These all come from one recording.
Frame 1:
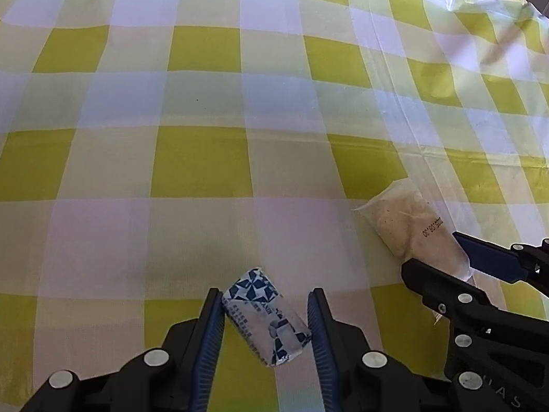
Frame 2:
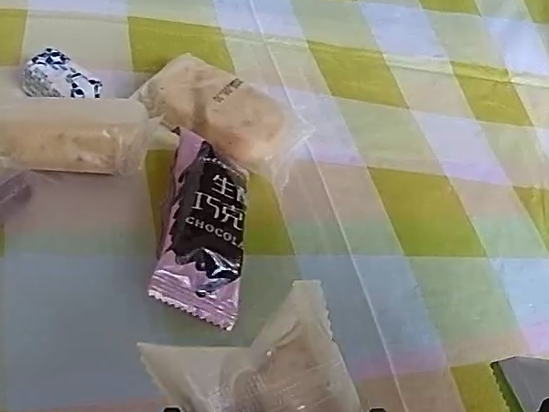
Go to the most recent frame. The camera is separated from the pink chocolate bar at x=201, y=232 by 18.7 centimeters.
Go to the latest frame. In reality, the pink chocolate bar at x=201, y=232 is 2.9 centimeters wide.
